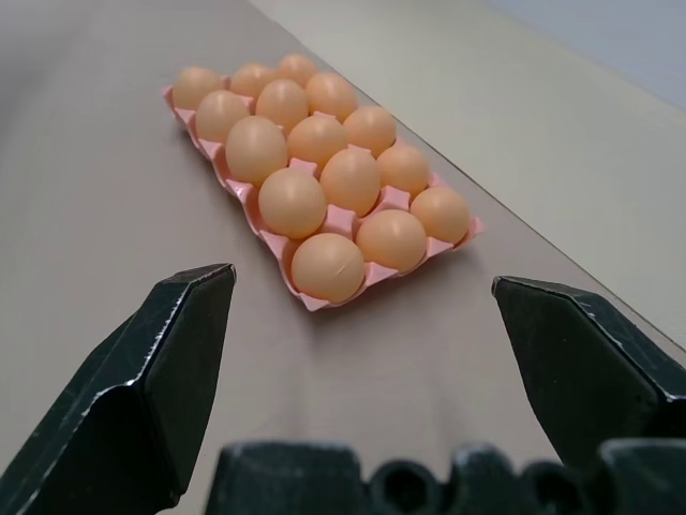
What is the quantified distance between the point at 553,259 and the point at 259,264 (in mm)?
207

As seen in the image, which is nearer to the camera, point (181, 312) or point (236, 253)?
point (181, 312)

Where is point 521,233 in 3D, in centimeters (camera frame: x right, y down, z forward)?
(13.8, -1.7, 31.8)

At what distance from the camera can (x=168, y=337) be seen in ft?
0.208

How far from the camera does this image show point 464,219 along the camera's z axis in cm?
26.4

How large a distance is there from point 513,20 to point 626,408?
77.0 cm

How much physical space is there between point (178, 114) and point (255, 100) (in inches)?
2.34

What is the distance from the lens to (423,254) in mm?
247

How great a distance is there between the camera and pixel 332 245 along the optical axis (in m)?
0.225

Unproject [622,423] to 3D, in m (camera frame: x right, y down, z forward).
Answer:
(0.042, 0.025, 0.062)

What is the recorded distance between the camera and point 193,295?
0.073m

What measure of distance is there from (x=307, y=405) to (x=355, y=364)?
0.112 feet

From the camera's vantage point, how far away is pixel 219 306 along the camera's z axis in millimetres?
91

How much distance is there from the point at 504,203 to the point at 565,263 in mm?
68

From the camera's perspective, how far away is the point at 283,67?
1.174 ft

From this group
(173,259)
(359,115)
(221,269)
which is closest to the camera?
(221,269)

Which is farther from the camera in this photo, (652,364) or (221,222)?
(221,222)

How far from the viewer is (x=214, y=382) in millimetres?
86

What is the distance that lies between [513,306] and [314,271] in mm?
135

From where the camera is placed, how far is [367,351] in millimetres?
231

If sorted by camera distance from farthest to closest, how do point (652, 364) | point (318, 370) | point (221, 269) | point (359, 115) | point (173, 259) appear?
1. point (359, 115)
2. point (173, 259)
3. point (318, 370)
4. point (221, 269)
5. point (652, 364)

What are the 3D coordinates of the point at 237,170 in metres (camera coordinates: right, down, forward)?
(-0.062, -0.053, 0.261)

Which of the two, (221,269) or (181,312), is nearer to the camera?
(181,312)
